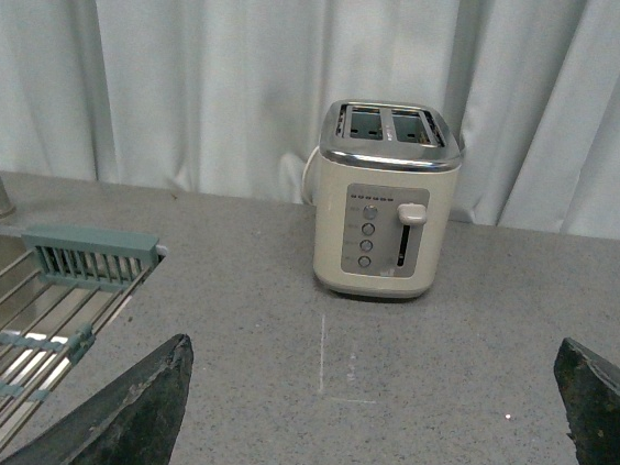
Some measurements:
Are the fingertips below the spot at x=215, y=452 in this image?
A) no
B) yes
A
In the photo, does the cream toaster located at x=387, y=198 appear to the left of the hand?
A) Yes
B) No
B
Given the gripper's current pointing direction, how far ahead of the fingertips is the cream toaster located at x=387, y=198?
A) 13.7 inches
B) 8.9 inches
A
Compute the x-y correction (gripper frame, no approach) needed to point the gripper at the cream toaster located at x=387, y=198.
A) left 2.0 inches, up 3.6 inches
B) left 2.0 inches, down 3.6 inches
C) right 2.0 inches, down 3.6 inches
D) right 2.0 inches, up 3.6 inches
C
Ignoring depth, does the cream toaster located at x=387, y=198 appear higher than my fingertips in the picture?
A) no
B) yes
B
